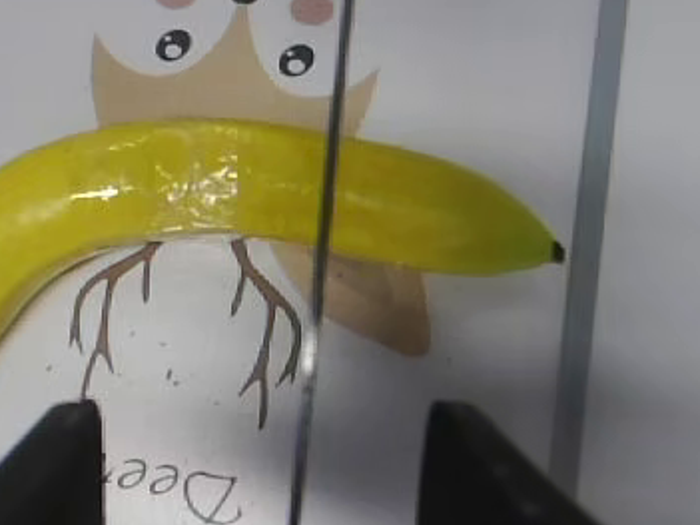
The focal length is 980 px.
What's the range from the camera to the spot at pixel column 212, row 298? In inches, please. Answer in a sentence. From the lens, the spot at pixel column 212, row 298 is about 11.1 in away.
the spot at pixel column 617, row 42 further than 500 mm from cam no
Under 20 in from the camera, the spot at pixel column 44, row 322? yes
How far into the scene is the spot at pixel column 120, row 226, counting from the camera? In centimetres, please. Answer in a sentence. The distance from the camera to the spot at pixel column 120, row 226 is 24.9 cm.
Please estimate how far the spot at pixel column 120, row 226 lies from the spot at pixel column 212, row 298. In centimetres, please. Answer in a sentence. distance from the spot at pixel column 120, row 226 to the spot at pixel column 212, row 298 is roughly 4.2 cm
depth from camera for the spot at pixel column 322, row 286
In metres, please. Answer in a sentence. The spot at pixel column 322, row 286 sits 0.281 m from the camera.
